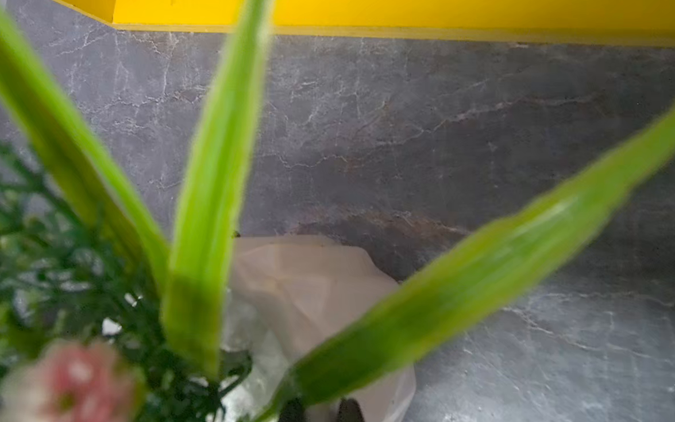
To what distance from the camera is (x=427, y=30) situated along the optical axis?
0.182 m

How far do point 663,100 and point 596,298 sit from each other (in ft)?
0.233

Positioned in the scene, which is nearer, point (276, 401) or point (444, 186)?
point (276, 401)

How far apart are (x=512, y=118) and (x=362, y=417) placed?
133 millimetres

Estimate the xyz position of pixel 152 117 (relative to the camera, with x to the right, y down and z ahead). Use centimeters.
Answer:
(-14.4, -6.8, 29.1)

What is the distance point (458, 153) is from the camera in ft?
0.587

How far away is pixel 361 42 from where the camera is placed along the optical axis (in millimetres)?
205

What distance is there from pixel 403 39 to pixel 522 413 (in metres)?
0.165

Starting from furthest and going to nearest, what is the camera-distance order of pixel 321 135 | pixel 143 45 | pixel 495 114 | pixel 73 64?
pixel 73 64
pixel 143 45
pixel 321 135
pixel 495 114

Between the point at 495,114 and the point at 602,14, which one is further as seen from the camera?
the point at 495,114

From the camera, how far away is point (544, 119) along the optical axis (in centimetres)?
16.3

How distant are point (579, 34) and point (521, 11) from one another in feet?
0.076

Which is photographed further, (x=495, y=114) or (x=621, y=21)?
(x=495, y=114)

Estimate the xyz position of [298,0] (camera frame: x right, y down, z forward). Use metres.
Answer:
(-0.022, -0.110, 0.215)

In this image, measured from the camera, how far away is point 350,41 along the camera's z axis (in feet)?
0.682

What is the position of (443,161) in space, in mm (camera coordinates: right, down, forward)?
(49, -21, 182)

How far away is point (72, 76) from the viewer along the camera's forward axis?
1.169 feet

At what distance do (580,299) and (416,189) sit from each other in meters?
0.077

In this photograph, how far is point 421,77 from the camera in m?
0.188

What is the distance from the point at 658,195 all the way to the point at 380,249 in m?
0.108

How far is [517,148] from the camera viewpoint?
167 mm

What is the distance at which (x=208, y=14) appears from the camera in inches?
9.86

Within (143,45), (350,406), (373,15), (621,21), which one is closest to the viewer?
(350,406)
